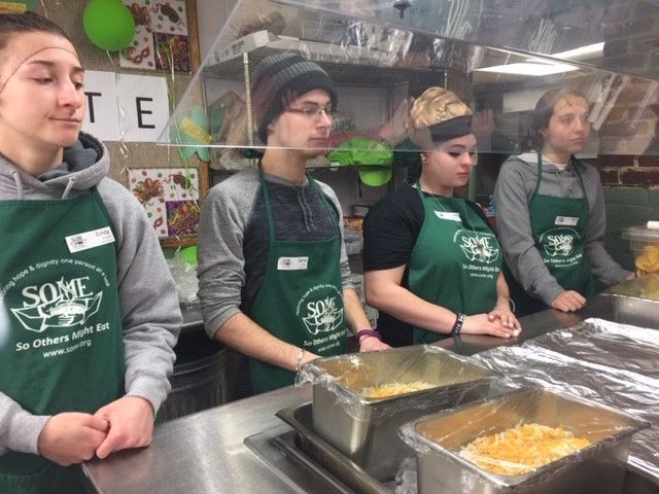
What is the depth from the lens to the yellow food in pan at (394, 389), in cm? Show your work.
Edges: (362, 395), (429, 383)
True span across the line of sight ~ 12.0 cm
Span in the image = sqrt((429 - 362)**2 + (395 - 383)**2) = 68 px
Focal length ~ 530 px
Distance from the camera = focal length * true span / span in the image = 530 * 12.0 / 68 = 93.5 cm
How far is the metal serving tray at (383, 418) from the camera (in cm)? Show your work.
Edges: (300, 376), (496, 376)
True span across the line of sight ~ 28.3 cm
Span in the image = 496 - 300 = 196 px
Distance from the camera = focal length * true span / span in the image = 530 * 28.3 / 196 = 76.5 cm
